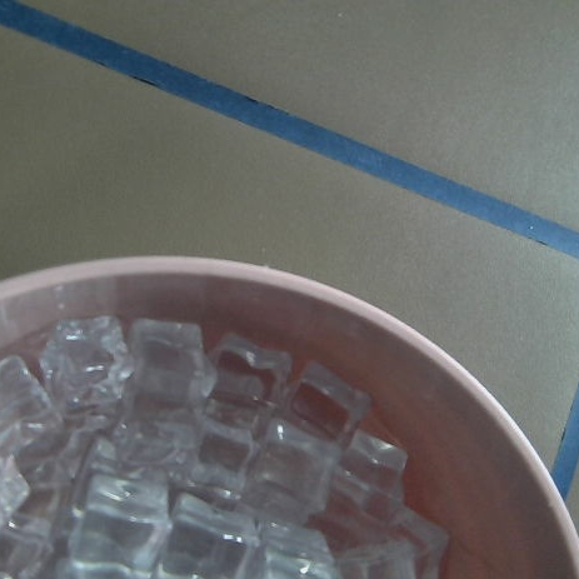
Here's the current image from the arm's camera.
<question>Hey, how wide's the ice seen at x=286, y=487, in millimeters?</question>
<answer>23mm</answer>
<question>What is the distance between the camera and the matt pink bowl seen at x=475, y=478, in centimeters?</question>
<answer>15.6cm</answer>
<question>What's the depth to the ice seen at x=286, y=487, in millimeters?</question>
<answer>168mm</answer>
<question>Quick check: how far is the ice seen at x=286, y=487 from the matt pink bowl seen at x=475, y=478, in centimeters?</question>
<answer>5.2cm</answer>
